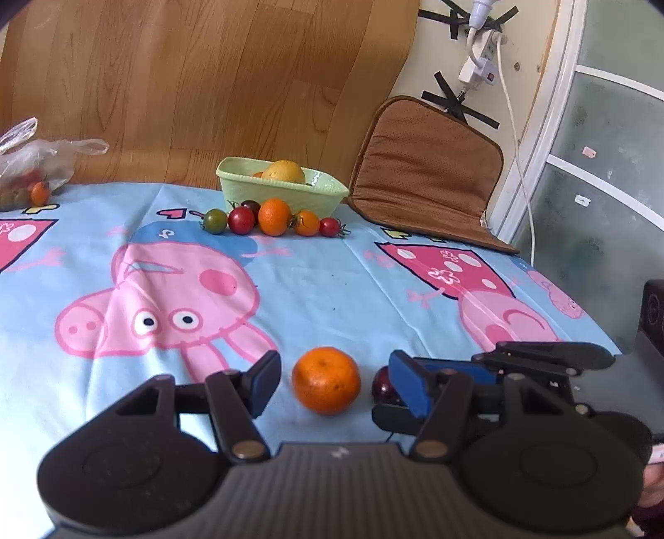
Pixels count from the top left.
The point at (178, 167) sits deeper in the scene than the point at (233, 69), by 64 mm.
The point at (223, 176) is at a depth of 324 mm.
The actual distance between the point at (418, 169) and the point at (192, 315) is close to 527 mm.
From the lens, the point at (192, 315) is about 194 mm away.
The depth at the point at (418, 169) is 578 mm.
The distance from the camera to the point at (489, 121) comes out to 577 mm.
